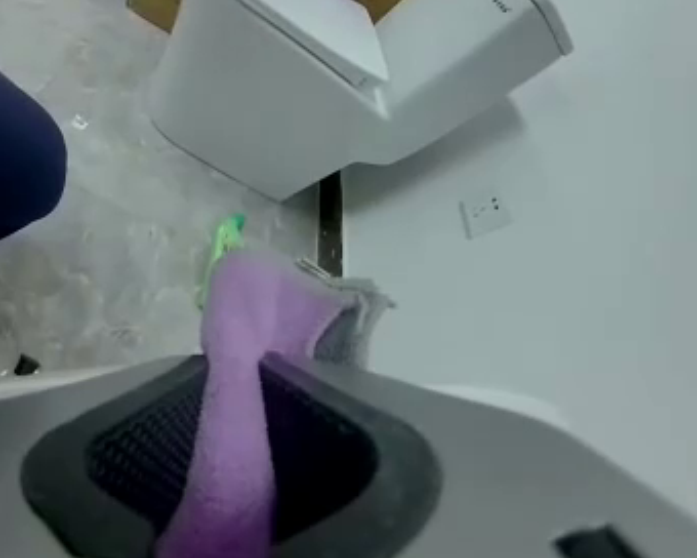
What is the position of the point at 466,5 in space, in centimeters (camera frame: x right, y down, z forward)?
(25.0, -45.2, 43.8)

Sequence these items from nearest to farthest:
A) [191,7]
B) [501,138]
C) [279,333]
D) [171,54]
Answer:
[279,333]
[191,7]
[171,54]
[501,138]

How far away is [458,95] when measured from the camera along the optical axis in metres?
0.495

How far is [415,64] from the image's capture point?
50.4 cm

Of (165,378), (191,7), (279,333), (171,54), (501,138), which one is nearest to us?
(165,378)

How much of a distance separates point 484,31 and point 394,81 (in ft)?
0.605

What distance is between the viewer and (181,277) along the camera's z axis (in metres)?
0.549

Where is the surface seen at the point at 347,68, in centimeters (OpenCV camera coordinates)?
(1.9, -33.2, 44.1)

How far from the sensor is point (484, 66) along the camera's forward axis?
1.460ft

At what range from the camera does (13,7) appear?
0.262 m

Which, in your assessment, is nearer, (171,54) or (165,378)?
(165,378)

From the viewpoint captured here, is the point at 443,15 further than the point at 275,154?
No

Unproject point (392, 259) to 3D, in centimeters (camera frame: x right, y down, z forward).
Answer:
(9.8, -4.2, 72.4)

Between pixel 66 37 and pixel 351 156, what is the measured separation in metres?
0.775

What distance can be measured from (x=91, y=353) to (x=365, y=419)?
0.521 m

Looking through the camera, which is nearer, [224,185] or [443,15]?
[443,15]

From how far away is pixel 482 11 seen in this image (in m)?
0.413

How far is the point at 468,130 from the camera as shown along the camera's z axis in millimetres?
660

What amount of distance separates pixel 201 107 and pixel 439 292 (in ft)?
1.933

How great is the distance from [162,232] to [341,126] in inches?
16.28

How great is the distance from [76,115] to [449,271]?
0.826 metres

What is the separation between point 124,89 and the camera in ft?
1.649

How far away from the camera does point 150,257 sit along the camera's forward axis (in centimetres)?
50.5
